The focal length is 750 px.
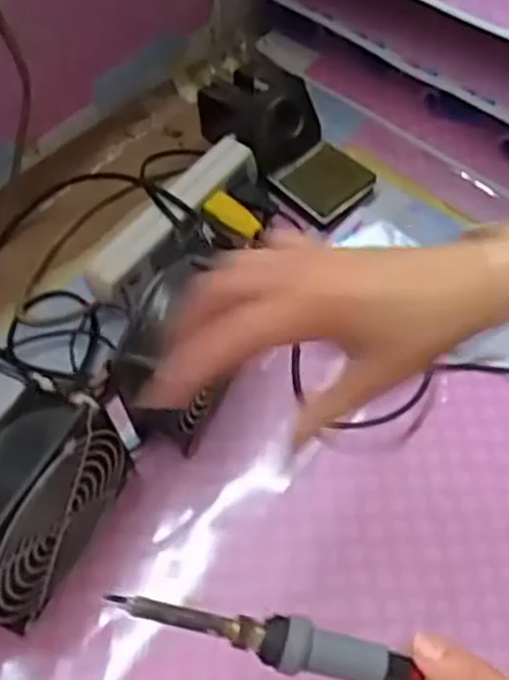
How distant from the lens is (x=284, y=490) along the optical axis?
1.735 ft

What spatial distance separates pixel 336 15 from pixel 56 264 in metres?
0.330

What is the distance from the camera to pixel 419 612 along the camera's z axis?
0.493 metres

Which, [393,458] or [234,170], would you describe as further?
[234,170]

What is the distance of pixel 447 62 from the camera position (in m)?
0.603

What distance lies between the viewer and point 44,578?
0.478 metres

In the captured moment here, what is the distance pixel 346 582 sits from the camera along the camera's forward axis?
0.503 metres

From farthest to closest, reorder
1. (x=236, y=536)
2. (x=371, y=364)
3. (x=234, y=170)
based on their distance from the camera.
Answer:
(x=234, y=170) > (x=236, y=536) > (x=371, y=364)

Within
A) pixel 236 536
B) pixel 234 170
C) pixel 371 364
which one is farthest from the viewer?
pixel 234 170

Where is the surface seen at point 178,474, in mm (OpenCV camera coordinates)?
(-50, 93, 555)

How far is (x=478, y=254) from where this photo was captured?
31.5cm

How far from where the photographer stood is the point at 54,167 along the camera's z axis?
0.654 metres

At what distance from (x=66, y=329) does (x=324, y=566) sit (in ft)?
0.858

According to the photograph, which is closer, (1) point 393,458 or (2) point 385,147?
(1) point 393,458

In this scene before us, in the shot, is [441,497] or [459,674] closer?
[459,674]

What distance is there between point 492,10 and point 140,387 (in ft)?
1.265

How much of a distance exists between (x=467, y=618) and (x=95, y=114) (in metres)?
0.502

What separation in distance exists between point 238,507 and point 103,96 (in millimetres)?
373

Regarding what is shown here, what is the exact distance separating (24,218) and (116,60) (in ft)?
0.520

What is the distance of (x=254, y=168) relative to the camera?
64.4 centimetres

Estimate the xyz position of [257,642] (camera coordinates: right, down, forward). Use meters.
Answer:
(0.004, 0.124, 0.329)

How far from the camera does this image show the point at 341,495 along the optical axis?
1.729ft

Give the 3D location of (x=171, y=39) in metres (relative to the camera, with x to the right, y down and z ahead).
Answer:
(-0.075, -0.278, 0.684)
